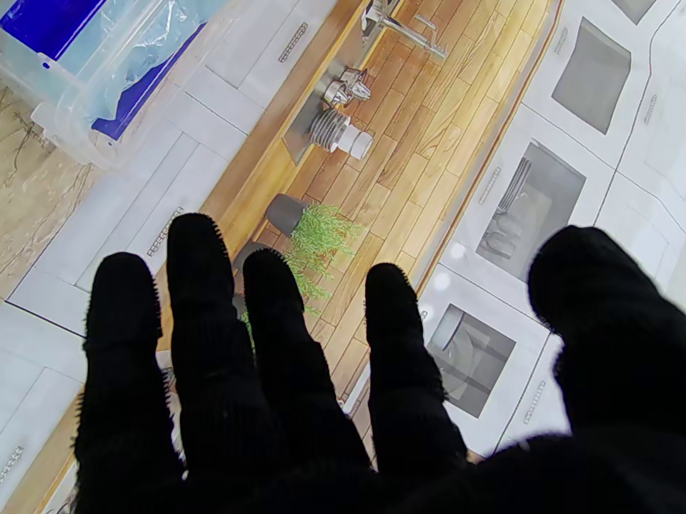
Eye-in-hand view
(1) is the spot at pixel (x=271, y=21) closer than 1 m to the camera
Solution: Yes
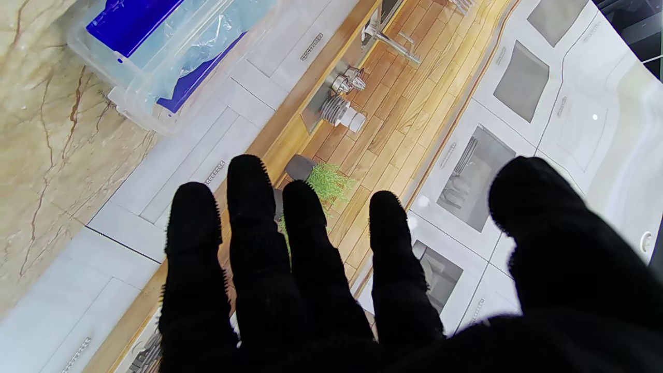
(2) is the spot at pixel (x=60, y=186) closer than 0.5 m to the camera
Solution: Yes
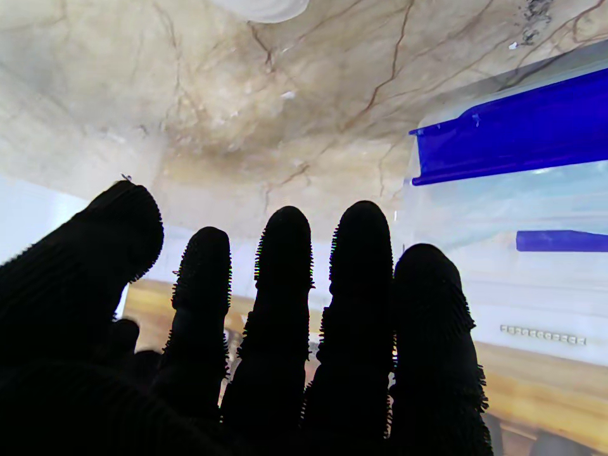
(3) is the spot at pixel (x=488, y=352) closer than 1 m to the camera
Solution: Yes
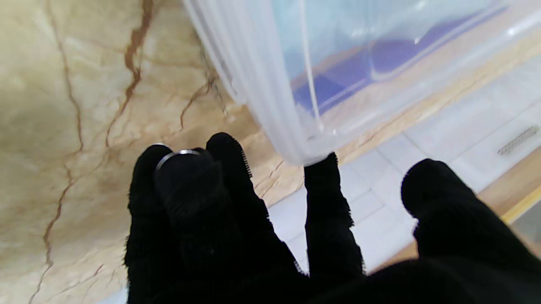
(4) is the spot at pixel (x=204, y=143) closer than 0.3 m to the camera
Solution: Yes
